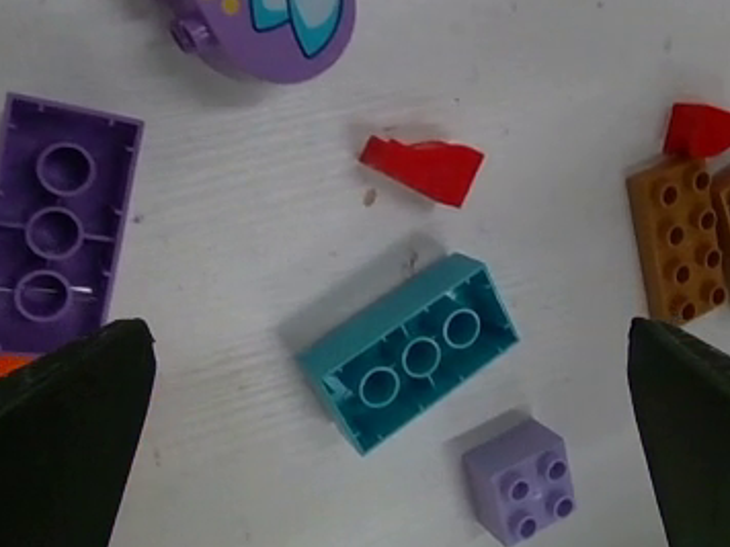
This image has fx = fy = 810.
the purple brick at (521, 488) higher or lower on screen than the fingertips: Lower.
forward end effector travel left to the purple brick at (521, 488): 1.2 inches.
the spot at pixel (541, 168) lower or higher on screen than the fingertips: Higher.
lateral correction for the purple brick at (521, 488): Right.
